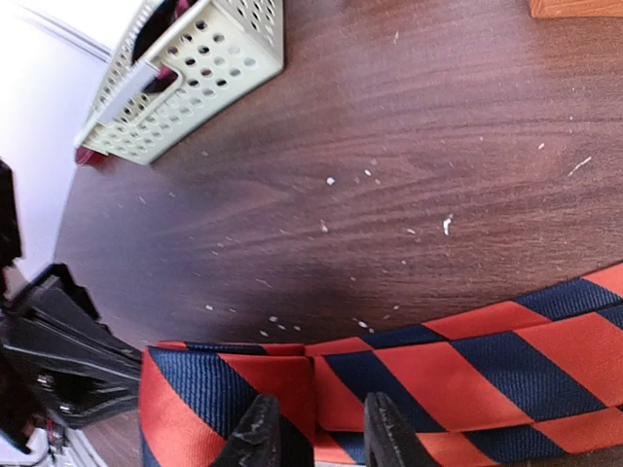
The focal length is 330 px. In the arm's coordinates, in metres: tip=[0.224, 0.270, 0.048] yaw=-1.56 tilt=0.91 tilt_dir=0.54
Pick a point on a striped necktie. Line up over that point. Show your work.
Striped necktie: pixel (516, 379)
Going straight down, the gripper lands at: (370, 393)
Gap right in the image ≈ 0.057 m
Gap up in the image ≈ 0.002 m
Image right, in the arm's axes = (cos(yaw), sin(yaw)) = (cos(-1.56), sin(-1.56)) = (0.011, -1.000)
Image up, in the arm's axes = (-sin(yaw), cos(yaw)) = (1.000, 0.011)
Move = gap right × image right + gap up × image up = 0.057 × (0.011, -1.000) + 0.002 × (1.000, 0.011) = (0.003, -0.057) m
New position = tip + move = (0.224, 0.270) + (0.003, -0.057) = (0.227, 0.213) m
Distance to move = √(0.003² + (-0.057)²) = 0.057 m
Lined up before the move (within 0.02 m)? 0.057 ≥ 0.02, so no
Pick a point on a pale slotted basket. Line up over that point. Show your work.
Pale slotted basket: pixel (224, 46)
Going straight down, the gripper lands at: (370, 393)
Gap right in the image ≈ -0.067 m
Gap up in the image ≈ 0.202 m
Image right, in the arm's axes = (cos(yaw), sin(yaw)) = (cos(-1.56), sin(-1.56)) = (0.011, -1.000)
Image up, in the arm's axes = (-sin(yaw), cos(yaw)) = (1.000, 0.011)
Move = gap right × image right + gap up × image up = -0.067 × (0.011, -1.000) + 0.202 × (1.000, 0.011) = (0.201, 0.069) m
New position = tip + move = (0.224, 0.270) + (0.201, 0.069) = (0.425, 0.339) m
Distance to move = √(0.201² + 0.069²) = 0.213 m
Lined up before the move (within 0.02 m)? 0.213 ≥ 0.02, so no
